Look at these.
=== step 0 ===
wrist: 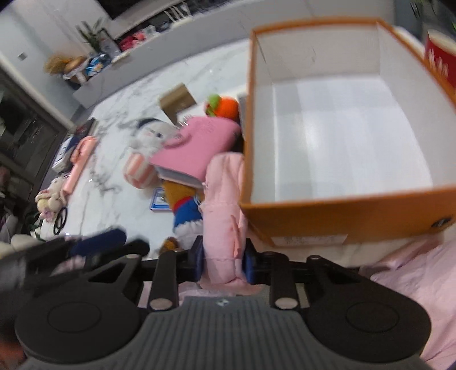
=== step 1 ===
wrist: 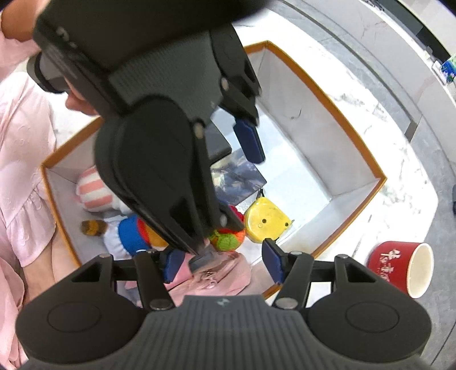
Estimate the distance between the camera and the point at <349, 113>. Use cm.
The point at <349, 113> sits about 34.7 cm away.
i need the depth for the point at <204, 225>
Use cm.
11.3 cm from the camera.
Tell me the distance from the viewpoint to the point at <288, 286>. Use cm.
Roughly 6.7 cm.
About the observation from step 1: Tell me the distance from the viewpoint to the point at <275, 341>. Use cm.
It's 4.1 cm away.
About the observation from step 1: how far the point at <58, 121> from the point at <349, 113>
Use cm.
Roughly 56.6 cm.
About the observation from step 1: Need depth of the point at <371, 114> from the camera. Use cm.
I'd say 35.8 cm.
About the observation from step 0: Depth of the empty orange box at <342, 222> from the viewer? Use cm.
The empty orange box at <342, 222> sits about 13.7 cm away.
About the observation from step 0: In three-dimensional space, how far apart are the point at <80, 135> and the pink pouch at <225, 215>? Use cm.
About 70.7 cm.
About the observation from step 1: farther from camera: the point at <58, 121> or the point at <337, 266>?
Looks like the point at <58, 121>.
